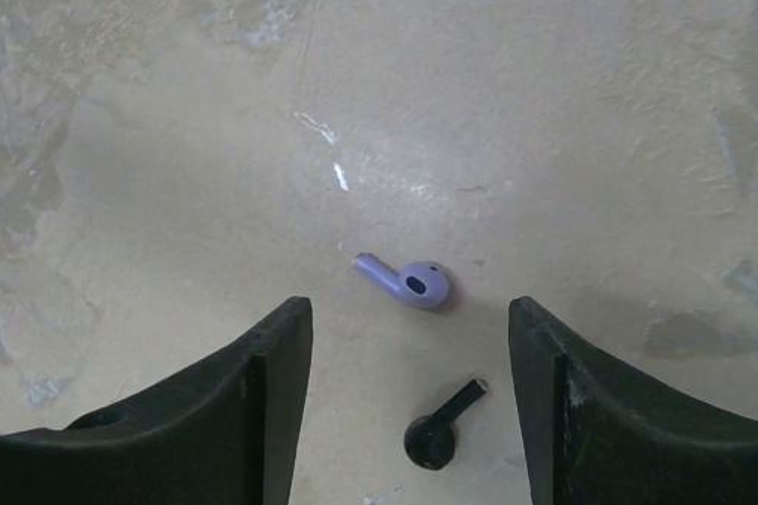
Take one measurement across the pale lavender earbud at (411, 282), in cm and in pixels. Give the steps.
Real size ≈ 2.7 cm
Edge pixels: (367, 277), (449, 288)
Apparent size = √((449 − 367)² + (288 − 277)²) = 83 px
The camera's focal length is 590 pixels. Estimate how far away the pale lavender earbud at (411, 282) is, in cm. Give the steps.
Distance from the camera = focal length × real size ÷ apparent size = 590 × 2.7 ÷ 83 = 19.2 cm
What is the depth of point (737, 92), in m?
0.157
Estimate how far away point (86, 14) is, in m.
0.222
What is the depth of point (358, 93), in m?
0.190
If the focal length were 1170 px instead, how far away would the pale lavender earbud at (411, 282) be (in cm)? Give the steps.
Distance from the camera = focal length × real size ÷ apparent size = 1170 × 2.7 ÷ 83 = 38.1 cm
